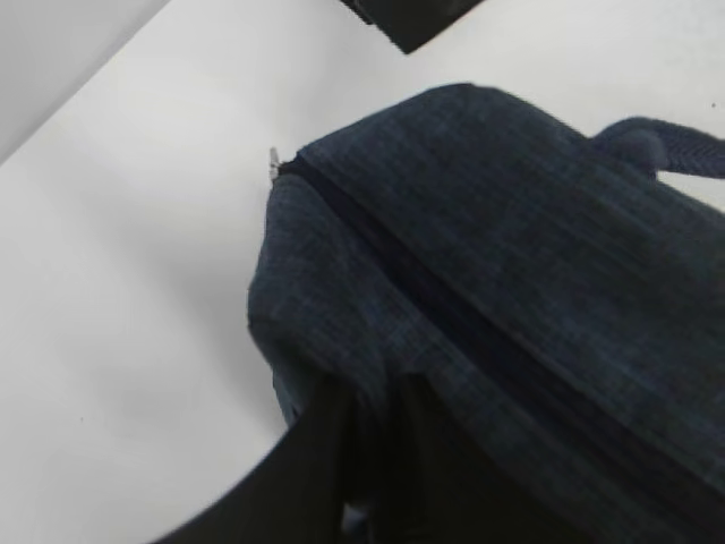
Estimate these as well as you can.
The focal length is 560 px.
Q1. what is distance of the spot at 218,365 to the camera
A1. 0.222 m

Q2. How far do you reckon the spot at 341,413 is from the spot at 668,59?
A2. 0.226 m

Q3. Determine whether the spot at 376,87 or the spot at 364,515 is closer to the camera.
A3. The spot at 364,515

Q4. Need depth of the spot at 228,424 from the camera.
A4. 0.217 m

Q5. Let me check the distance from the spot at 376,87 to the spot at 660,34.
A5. 0.125 m

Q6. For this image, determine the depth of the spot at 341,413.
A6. 0.097 m

